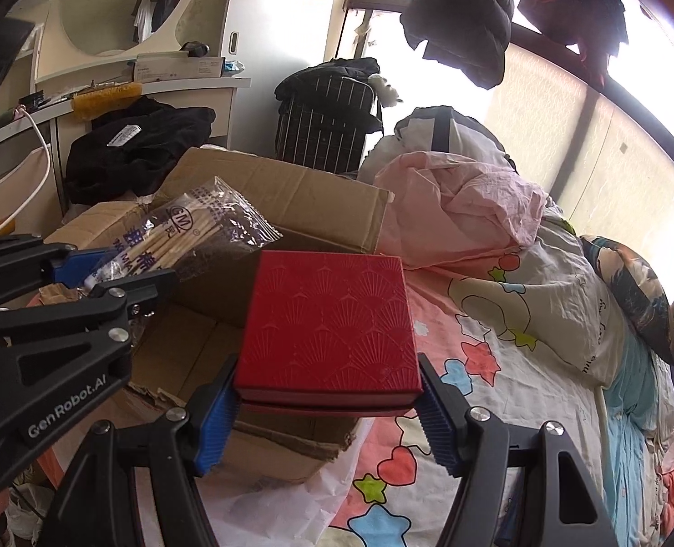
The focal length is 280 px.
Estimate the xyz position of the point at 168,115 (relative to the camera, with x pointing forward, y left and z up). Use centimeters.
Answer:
(38.4, 30.3, 29.5)

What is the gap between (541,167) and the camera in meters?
0.967

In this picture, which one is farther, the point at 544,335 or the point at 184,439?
the point at 544,335

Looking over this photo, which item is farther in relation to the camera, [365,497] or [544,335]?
[544,335]

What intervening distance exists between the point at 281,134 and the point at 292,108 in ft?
0.357

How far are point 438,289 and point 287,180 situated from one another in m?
0.350

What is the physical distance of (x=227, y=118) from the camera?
58.9cm

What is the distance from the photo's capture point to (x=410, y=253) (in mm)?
495

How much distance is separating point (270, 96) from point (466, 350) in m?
1.075

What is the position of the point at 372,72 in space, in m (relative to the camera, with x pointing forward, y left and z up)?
(0.838, -0.136, 0.748)

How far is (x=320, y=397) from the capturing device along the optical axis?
0.090m

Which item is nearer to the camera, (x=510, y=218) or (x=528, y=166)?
(x=510, y=218)

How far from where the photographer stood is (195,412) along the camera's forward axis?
0.071 metres

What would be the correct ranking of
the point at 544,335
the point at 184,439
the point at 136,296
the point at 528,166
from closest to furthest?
the point at 184,439 → the point at 136,296 → the point at 544,335 → the point at 528,166

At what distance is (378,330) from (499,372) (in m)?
0.383

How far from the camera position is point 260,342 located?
9.7 cm

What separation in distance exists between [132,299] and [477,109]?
4.591ft

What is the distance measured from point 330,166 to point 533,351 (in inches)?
31.03

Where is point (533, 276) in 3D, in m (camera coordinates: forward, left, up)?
(0.445, -0.380, -0.001)

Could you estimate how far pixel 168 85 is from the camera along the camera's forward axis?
386mm

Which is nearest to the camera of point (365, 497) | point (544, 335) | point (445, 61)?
point (365, 497)

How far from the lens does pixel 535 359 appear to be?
0.406m

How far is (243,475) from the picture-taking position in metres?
0.201
